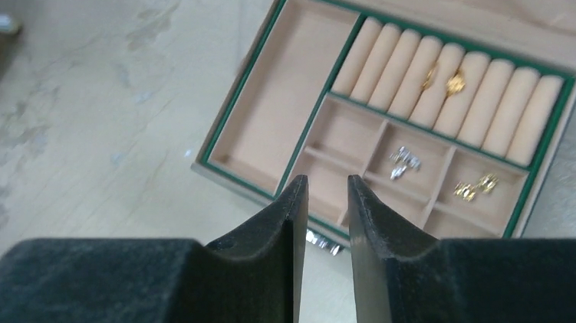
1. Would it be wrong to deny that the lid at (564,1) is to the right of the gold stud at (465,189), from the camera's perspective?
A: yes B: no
A
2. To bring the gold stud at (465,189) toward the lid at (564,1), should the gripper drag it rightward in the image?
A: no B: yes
B
